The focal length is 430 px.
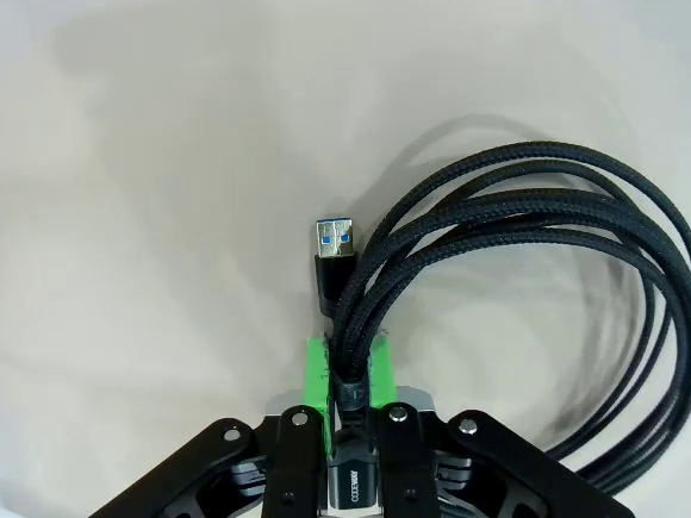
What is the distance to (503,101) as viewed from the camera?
0.130 m

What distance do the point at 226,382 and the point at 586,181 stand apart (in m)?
0.158

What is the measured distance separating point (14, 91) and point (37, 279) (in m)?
0.081

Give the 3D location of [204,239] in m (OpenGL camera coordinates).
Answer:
(-0.050, 0.007, -0.147)

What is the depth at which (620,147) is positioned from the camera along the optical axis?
13.2 centimetres

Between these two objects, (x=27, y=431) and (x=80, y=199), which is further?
(x=27, y=431)

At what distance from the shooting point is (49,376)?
0.171 meters

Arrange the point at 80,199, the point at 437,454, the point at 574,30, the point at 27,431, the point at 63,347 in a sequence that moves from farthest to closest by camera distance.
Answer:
the point at 27,431, the point at 63,347, the point at 80,199, the point at 574,30, the point at 437,454

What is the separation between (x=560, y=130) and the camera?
5.19 inches

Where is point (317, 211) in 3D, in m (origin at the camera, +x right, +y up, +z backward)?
(-0.009, 0.016, -0.143)

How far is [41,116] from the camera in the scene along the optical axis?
13.3cm

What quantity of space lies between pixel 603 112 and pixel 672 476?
22.6cm

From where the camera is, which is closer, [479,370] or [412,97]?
[412,97]

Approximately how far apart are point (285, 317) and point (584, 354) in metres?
0.123

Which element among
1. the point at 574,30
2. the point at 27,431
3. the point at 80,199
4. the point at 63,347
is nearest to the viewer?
the point at 574,30

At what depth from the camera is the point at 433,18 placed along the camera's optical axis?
0.401 feet

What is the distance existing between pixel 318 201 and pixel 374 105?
37 millimetres

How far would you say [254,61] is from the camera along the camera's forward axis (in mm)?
128

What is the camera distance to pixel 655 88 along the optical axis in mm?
124

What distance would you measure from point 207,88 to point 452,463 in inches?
5.26

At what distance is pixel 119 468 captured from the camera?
0.187 m

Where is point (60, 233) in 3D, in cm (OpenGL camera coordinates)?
(-11.5, 1.0, -14.8)

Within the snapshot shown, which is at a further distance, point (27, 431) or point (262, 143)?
point (27, 431)
